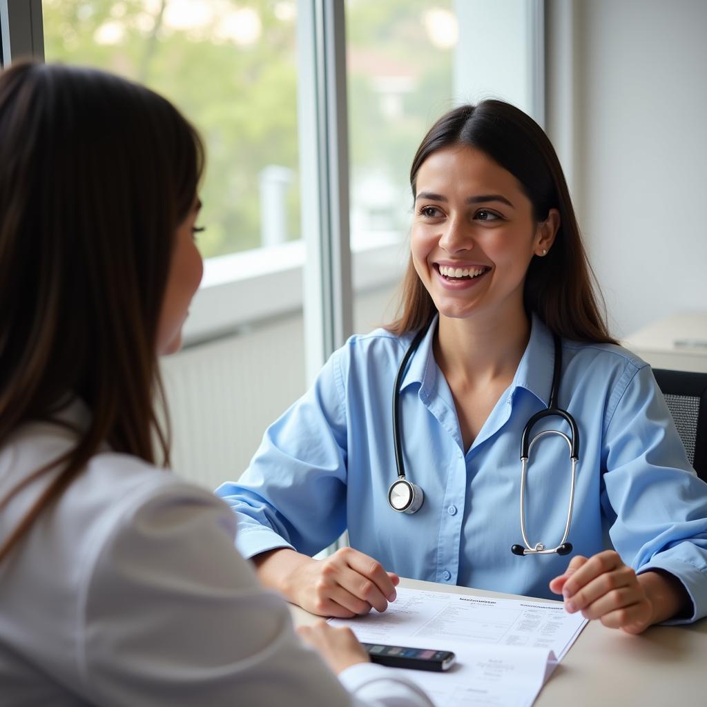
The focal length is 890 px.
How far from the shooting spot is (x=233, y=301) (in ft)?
10.4

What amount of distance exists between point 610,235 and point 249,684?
2.87 meters

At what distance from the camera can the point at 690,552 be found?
122cm

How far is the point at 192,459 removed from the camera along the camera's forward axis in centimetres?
300

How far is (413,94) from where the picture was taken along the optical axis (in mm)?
6723

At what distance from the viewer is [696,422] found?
1522 mm

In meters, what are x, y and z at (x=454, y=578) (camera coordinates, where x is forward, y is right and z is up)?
(1.42, 0.16, -0.36)

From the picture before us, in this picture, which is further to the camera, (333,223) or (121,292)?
(333,223)

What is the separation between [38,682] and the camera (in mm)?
614

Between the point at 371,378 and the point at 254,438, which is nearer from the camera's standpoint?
the point at 371,378

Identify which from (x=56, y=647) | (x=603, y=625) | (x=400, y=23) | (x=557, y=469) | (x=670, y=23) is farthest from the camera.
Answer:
(x=400, y=23)

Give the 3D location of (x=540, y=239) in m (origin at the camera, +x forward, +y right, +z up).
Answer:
(1.57, 0.33, 0.20)

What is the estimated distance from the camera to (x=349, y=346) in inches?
63.9

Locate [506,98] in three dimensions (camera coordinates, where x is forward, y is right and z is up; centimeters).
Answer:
(318, 55, 92)

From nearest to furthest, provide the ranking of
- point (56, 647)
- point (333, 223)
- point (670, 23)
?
point (56, 647), point (333, 223), point (670, 23)

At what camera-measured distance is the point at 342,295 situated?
2.21 metres

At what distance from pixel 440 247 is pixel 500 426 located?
33 cm

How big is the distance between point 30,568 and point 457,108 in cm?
121

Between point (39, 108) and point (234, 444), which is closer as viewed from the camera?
point (39, 108)

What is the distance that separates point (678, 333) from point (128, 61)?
2471mm

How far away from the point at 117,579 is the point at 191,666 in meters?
0.09

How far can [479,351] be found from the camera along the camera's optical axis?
1570mm

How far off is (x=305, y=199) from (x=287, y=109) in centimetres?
279
